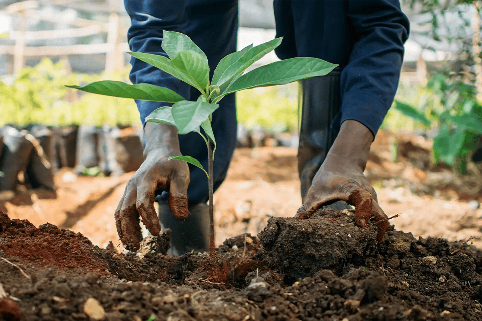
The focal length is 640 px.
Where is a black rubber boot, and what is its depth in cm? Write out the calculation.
Position in the image: (318, 127)
Edges: (322, 76), (323, 207)
Apparent span = √((323 − 322)² + (207 − 76)²) = 131 px
True span ≈ 28.0 cm
Depth = focal length × true span / apparent span = 640 × 28.0 / 131 = 136.8 cm
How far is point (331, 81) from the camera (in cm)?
133.2
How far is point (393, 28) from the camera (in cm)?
122.2
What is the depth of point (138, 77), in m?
1.18
